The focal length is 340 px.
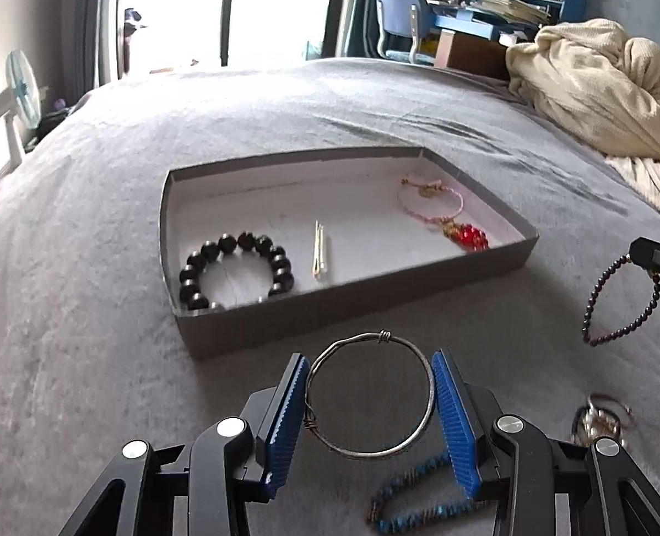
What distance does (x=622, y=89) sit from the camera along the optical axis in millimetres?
591

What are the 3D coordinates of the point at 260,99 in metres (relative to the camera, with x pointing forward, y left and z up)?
(0.600, 0.144, 0.327)

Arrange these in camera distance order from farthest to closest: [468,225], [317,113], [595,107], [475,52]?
1. [475,52]
2. [595,107]
3. [317,113]
4. [468,225]

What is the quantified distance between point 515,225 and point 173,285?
11.52 inches

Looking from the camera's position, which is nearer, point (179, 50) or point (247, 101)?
point (247, 101)

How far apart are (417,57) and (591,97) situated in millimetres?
794

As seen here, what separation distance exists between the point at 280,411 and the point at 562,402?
188mm

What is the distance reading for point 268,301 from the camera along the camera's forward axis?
173 millimetres

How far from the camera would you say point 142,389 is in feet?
0.52

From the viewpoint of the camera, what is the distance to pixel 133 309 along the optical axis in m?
0.20

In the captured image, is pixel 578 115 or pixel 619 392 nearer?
pixel 619 392

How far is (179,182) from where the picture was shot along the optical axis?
0.964 ft

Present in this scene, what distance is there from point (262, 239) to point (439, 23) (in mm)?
2005

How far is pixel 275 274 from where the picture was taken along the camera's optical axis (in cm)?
22.4

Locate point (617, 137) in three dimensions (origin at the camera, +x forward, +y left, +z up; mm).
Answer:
(673, -824, 399)

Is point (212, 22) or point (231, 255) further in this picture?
point (212, 22)

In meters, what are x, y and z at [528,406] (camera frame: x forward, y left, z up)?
(0.168, -0.118, -0.084)

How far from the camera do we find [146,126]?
47.6 centimetres

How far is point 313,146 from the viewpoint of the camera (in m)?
0.44

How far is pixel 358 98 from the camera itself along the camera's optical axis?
66.6 centimetres

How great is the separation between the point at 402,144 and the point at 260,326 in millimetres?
393

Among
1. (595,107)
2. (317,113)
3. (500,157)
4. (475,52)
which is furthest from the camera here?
(475,52)

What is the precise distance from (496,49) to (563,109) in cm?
43.1
